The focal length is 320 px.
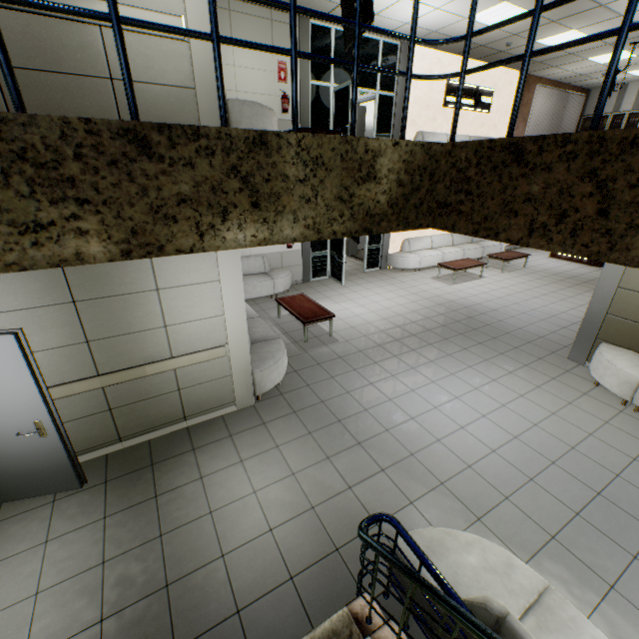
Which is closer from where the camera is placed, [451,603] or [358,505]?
[451,603]

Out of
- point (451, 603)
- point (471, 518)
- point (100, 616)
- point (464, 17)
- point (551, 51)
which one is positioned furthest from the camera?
point (464, 17)

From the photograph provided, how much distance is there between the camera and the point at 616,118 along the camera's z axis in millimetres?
13523

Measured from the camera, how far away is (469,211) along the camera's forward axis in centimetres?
111

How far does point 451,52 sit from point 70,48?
37.3 feet

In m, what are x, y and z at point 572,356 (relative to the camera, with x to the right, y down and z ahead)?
(5.04, 0.75, 6.36)

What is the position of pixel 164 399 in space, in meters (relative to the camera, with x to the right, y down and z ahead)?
(-2.12, 1.10, 4.36)

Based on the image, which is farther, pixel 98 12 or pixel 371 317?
pixel 371 317

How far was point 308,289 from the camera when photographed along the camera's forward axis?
10102 millimetres

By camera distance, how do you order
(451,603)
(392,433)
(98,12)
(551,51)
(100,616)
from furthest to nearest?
(392,433) → (100,616) → (451,603) → (551,51) → (98,12)

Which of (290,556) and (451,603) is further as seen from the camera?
(290,556)

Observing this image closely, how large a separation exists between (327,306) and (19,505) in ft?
22.4

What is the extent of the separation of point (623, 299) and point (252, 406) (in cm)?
657

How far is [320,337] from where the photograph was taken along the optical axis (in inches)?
282

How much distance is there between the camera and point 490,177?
1.02 m

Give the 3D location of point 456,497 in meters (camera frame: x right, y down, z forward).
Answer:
(1.58, 2.06, 3.69)

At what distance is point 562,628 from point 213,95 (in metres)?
5.34

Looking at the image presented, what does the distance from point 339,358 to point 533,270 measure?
1018cm

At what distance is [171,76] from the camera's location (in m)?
3.13

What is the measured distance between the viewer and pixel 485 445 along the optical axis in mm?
4391

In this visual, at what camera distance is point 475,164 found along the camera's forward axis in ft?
3.46

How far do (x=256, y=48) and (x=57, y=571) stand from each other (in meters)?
4.38

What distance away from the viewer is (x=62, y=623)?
2.64 meters
